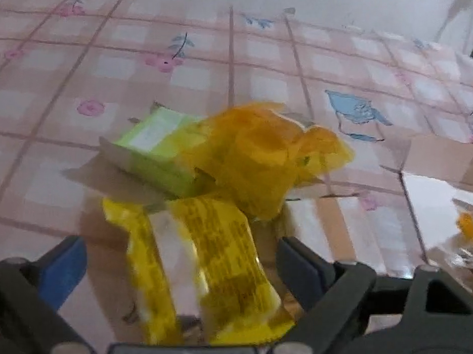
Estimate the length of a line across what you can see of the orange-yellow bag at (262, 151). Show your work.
Real span ≈ 5.2 cm
Opposite edges: (230, 108), (291, 190)
Apparent span = √((291 - 230)² + (190 - 108)²) = 102 px
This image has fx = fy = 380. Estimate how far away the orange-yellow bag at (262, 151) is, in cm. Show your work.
Depth = focal length × real span / apparent span = 380 × 5.2 / 102 = 19.4 cm
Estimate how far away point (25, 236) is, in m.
0.177
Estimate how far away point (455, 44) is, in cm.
88.1
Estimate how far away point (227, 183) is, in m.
0.179
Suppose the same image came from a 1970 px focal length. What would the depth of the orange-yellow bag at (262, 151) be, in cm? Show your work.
Depth = focal length × real span / apparent span = 1970 × 5.2 / 102 = 100.4 cm
